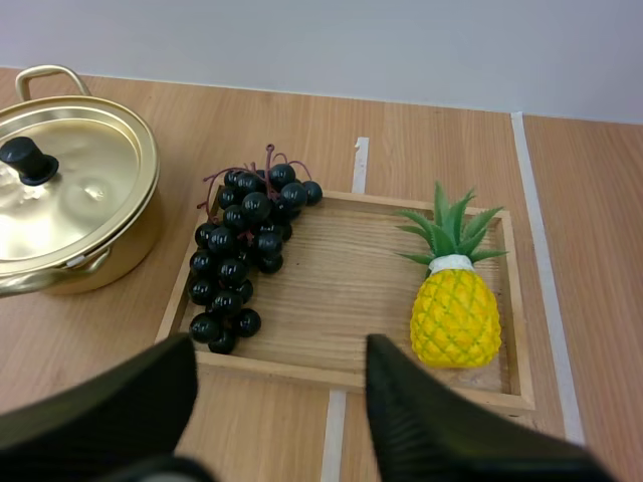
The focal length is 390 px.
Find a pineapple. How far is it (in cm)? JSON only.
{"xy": [454, 318], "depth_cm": 23.9}
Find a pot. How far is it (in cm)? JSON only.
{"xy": [81, 216], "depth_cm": 26.8}
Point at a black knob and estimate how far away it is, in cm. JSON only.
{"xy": [21, 155], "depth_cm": 25.8}
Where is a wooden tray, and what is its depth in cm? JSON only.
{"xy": [343, 288], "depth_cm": 31.1}
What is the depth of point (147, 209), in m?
0.30
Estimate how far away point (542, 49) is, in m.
0.36
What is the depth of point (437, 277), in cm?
26.4
